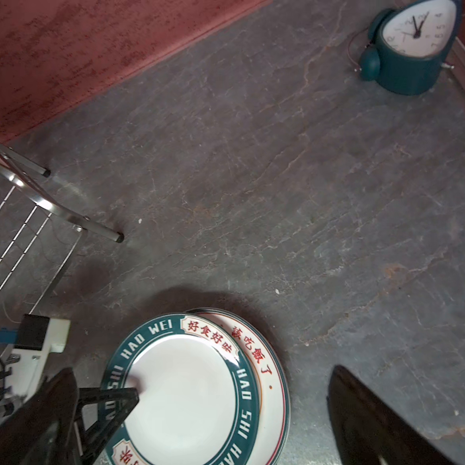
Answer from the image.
**Drag the teal alarm clock horizontally toward the nearest side edge of the frame. Which of its sides is at the front, left or right?**
right

**To place a caption next to the teal alarm clock outside the gap between the teal alarm clock and the gripper, should it sit to the right or left of the teal alarm clock?**
right

